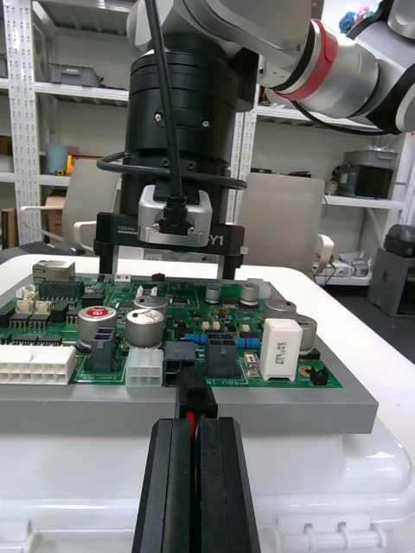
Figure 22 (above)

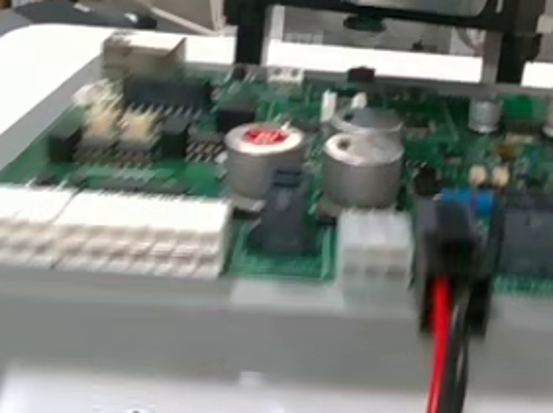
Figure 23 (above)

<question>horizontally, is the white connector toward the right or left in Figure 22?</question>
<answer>left</answer>
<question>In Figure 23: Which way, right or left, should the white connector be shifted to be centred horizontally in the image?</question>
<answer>left</answer>
